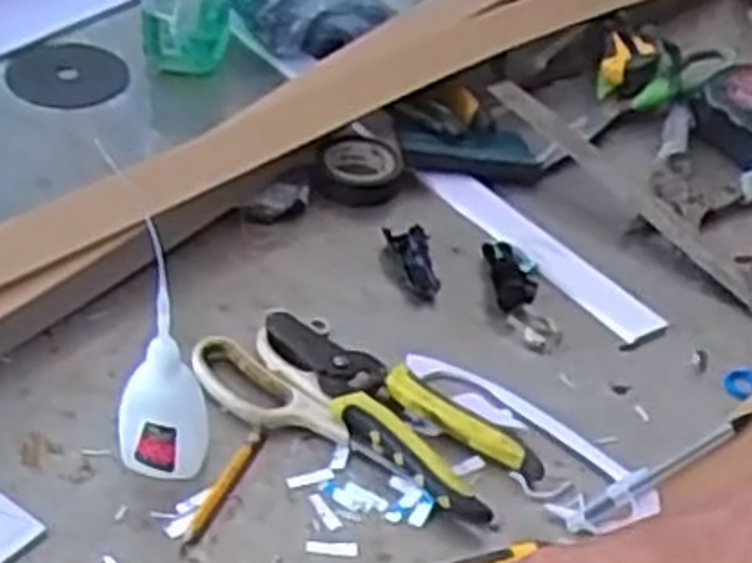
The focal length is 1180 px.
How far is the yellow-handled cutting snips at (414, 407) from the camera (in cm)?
63.7
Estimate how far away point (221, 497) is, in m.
0.596
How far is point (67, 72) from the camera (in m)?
0.868
